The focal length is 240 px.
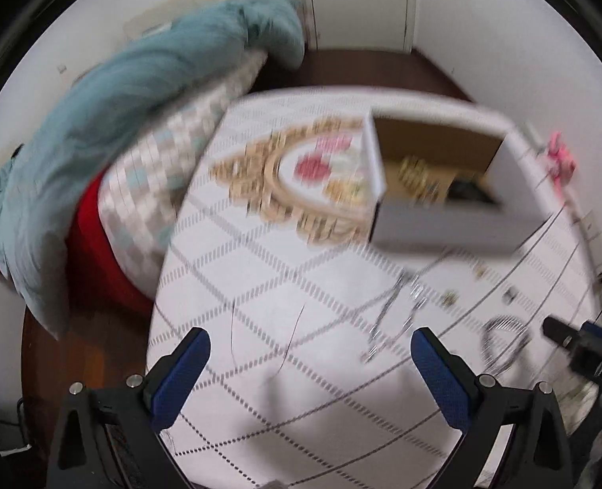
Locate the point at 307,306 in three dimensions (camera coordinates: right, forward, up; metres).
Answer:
(0.006, 0.202, -0.053)

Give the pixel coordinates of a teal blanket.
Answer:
(121, 107)

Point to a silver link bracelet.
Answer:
(501,341)

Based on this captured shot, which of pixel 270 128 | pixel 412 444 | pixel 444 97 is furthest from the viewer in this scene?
pixel 444 97

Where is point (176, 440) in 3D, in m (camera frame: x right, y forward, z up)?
(-0.119, 0.149, -0.181)

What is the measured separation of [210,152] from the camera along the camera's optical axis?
32.1 cm

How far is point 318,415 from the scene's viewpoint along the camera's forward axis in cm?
15.7

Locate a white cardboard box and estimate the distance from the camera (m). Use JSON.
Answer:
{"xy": [446, 222], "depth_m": 0.170}

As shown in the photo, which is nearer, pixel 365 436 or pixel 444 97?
pixel 365 436

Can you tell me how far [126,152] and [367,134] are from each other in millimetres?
351

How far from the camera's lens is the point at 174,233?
0.847ft

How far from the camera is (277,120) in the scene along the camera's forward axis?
0.337 meters

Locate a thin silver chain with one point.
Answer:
(390,321)

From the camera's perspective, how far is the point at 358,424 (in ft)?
0.487

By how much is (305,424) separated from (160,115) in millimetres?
503

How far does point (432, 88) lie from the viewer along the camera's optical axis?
46.45 inches

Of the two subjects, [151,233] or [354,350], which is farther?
[151,233]

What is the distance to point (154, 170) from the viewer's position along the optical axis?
29.4 cm

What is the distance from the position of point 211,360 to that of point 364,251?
0.559 ft

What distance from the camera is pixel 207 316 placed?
207 millimetres

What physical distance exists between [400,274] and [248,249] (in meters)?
0.146
